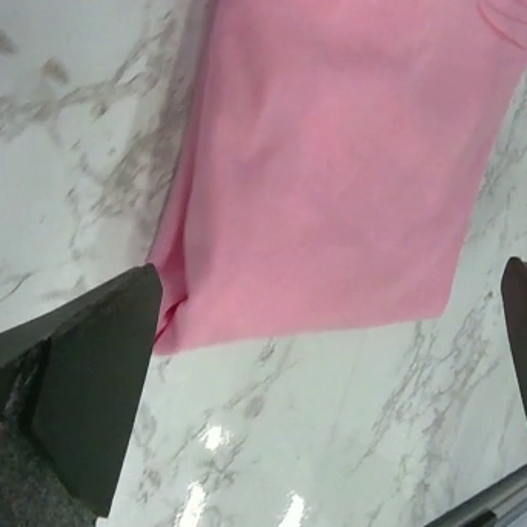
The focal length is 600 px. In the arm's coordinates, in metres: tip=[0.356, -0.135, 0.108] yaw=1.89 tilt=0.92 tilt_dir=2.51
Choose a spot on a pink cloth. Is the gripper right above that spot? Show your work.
Pink cloth: pixel (375, 36)
Going straight down, the gripper lands at: (123, 183)
Gap right in the picture ≈ 0.109 m
Gap up in the picture ≈ 0.042 m
Picture right, in the arm's axes = (cos(yaw), sin(yaw)) = (cos(1.89), sin(1.89)) = (-0.314, 0.949)
Picture up, in the arm's axes = (-sin(yaw), cos(yaw)) = (-0.949, -0.314)
Move = gap right · picture right + gap up · picture up = 0.109 · (-0.314, 0.949) + 0.042 · (-0.949, -0.314) = (-0.074, 0.090) m
New position = tip + move = (0.356, -0.135) + (-0.074, 0.090) = (0.282, -0.045) m
Distance to move = √((-0.074)² + 0.090²) = 0.117 m
Lined up (within 0.02 m)? 0.117 ≥ 0.02, so no
